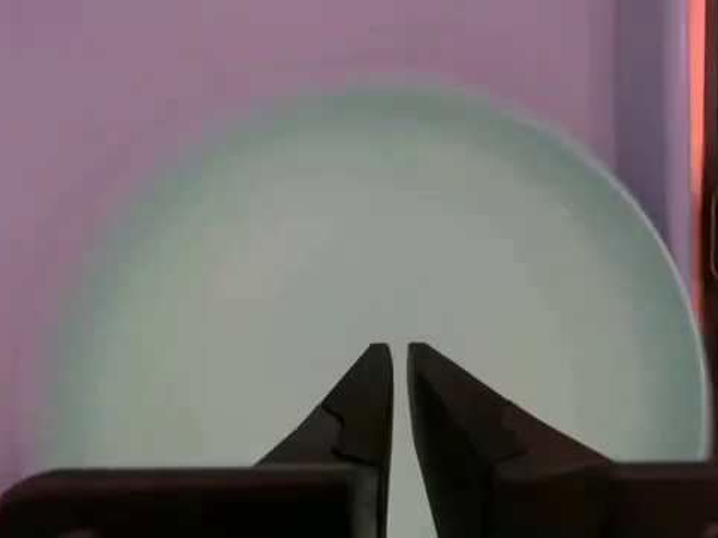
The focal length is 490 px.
<question>the round teal plate near (376,238) less than 60 mm from the end effector fingertips
Yes or no?</question>
<answer>no</answer>
